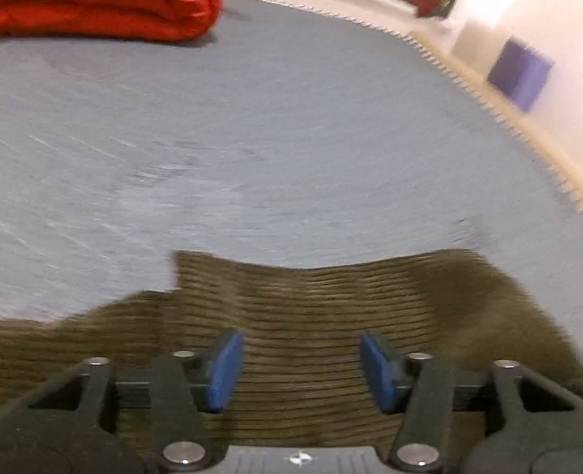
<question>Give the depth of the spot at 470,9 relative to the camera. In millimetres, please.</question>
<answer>1419 mm</answer>
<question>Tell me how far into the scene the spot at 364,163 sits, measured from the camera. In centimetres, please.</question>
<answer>62.7 cm</answer>
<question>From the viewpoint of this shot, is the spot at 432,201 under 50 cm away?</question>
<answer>no</answer>
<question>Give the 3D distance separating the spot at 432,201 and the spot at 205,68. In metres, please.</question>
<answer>0.478 m</answer>
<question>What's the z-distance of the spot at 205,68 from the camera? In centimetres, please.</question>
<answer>70.8 cm</answer>
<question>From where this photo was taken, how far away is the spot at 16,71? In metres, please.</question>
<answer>0.538 m</answer>
